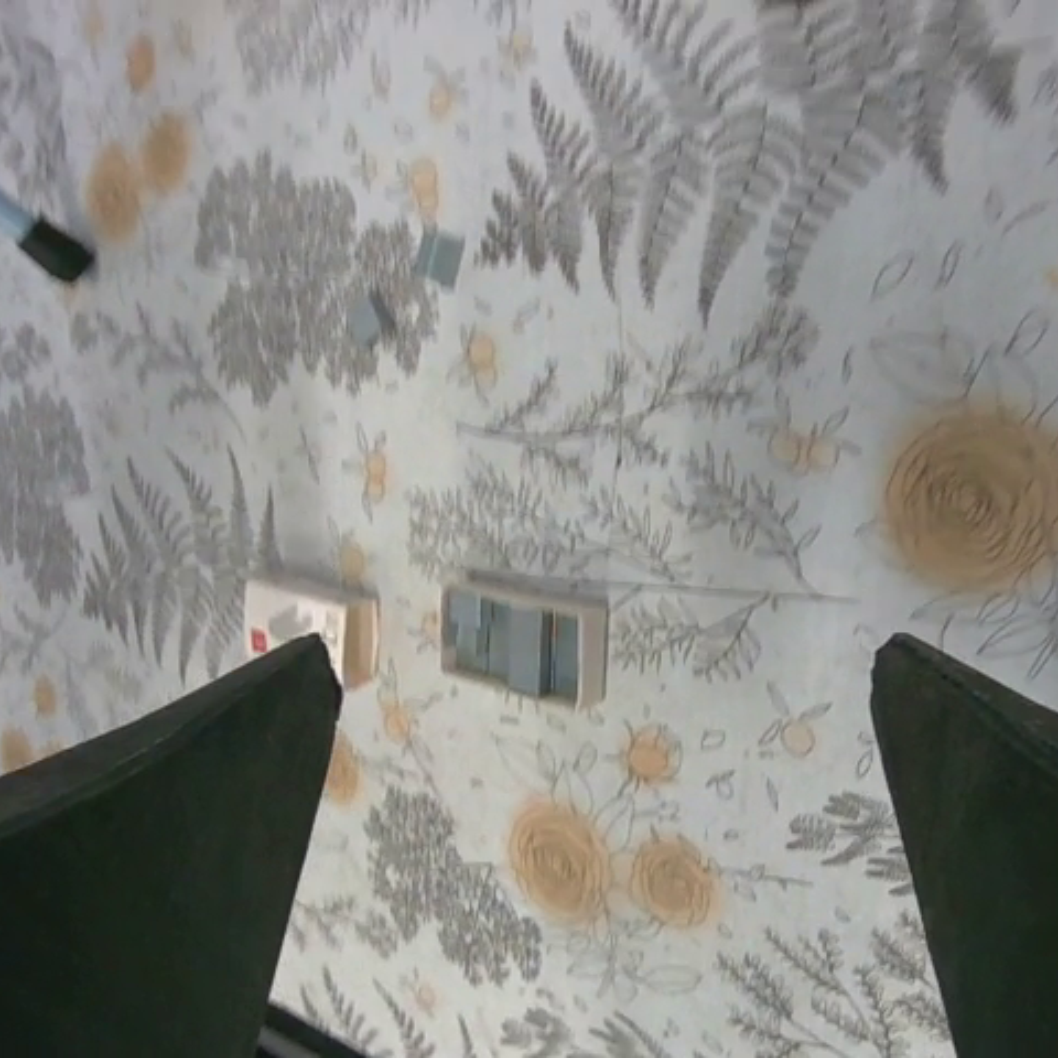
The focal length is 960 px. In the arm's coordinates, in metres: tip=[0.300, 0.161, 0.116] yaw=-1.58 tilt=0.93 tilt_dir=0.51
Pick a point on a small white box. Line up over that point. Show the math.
Small white box: at (296, 607)
Going straight down, the gripper lands at: (850, 570)
Offset right in the picture ≈ -0.195 m
Offset up in the picture ≈ -0.027 m
Picture right, in the arm's axes = (cos(yaw), sin(yaw)) = (cos(-1.58), sin(-1.58)) = (-0.009, -1.000)
Picture up, in the arm's axes = (-sin(yaw), cos(yaw)) = (1.000, -0.009)
Move = offset right * picture right + offset up * picture up = -0.195 * (-0.009, -1.000) + (-0.027) * (1.000, -0.009) = (-0.025, 0.195) m
Target = tip + move = (0.300, 0.161) + (-0.025, 0.195) = (0.275, 0.356) m
Length of the move = sqrt((-0.025)^2 + 0.195^2) = 0.197 m
Already lined up (within 0.02 m)? 0.197 >= 0.02, so no
